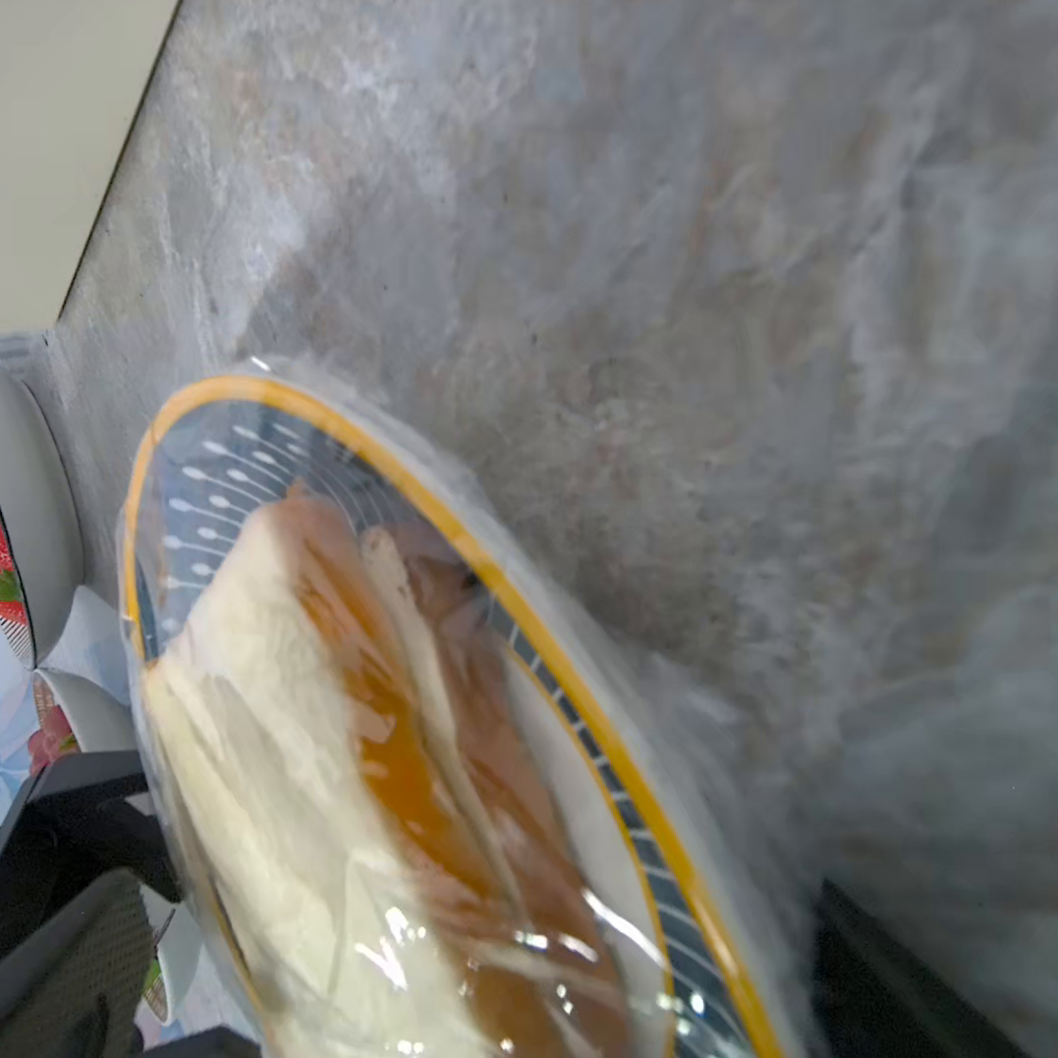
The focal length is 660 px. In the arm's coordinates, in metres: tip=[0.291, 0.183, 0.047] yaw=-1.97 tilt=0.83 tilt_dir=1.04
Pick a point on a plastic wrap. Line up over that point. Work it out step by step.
Plastic wrap: at (459, 868)
Spot straight below the gripper: (487, 901)
Error right in the picture ≈ -0.006 m
Error up in the picture ≈ 0.002 m
Picture right, in the arm's axes = (cos(yaw), sin(yaw)) = (cos(-1.97), sin(-1.97)) = (-0.389, -0.921)
Picture up, in the arm's axes = (-sin(yaw), cos(yaw)) = (0.921, -0.389)
Move = error right × picture right + error up × picture up = -0.006 × (-0.389, -0.921) + 0.002 × (0.921, -0.389) = (0.004, 0.005) m
Goal = tip + move = (0.291, 0.183) + (0.004, 0.005) = (0.295, 0.188) m
Length of the move = √(0.004² + 0.005²) = 0.006 m
Lined up already (within 0.02 m)? 0.006 < 0.02, so yes
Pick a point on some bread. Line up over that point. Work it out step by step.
Bread: at (367, 902)
Spot straight below the gripper: (487, 901)
Error right in the picture ≈ -0.018 m
Error up in the picture ≈ -0.008 m
Picture right, in the arm's axes = (cos(yaw), sin(yaw)) = (cos(-1.97), sin(-1.97)) = (-0.389, -0.921)
Picture up, in the arm's axes = (-sin(yaw), cos(yaw)) = (0.921, -0.389)
Move = error right × picture right + error up × picture up = -0.018 × (-0.389, -0.921) + (-0.008) × (0.921, -0.389) = (0.000, 0.020) m
Goal = tip + move = (0.291, 0.183) + (0.000, 0.020) = (0.291, 0.203) m
Length of the move = √(0.000² + 0.020²) = 0.02000 m
Lined up already (within 0.02 m)? 0.02000 ≥ 0.02, so no
